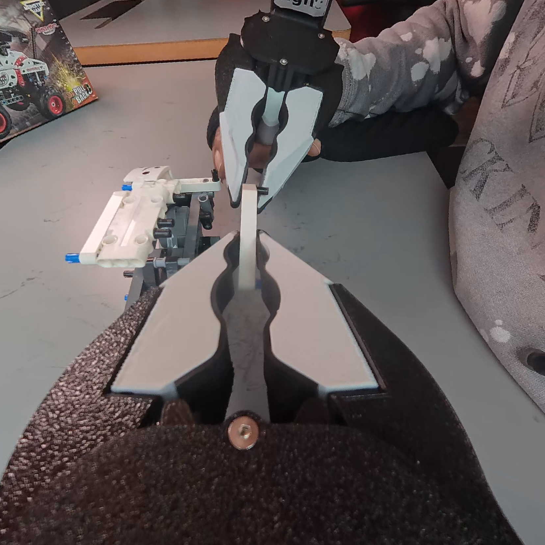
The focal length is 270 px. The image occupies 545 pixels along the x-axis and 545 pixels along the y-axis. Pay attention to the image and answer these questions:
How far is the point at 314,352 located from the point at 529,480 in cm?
16.5

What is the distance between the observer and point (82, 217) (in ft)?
0.88

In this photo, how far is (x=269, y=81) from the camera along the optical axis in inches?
7.74

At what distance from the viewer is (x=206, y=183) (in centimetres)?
19.9

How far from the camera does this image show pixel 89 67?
1.778 ft

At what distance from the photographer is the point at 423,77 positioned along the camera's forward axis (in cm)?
29.7

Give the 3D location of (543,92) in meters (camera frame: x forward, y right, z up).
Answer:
(0.171, 0.165, 0.111)

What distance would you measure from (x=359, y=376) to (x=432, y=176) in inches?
11.83

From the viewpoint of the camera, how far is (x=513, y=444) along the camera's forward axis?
0.16 meters

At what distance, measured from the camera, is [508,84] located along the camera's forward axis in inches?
7.71

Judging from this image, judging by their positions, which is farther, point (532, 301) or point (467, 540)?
point (532, 301)

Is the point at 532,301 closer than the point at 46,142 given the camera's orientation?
Yes

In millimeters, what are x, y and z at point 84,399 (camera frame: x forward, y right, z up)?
(59, -43, -29)

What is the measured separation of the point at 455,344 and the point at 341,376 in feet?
0.54

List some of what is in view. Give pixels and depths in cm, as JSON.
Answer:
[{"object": "half-built truck", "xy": [144, 234], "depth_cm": 13.1}]

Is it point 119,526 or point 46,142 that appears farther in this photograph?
point 46,142

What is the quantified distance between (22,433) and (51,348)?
0.06m

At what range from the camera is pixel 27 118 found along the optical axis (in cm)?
37.0
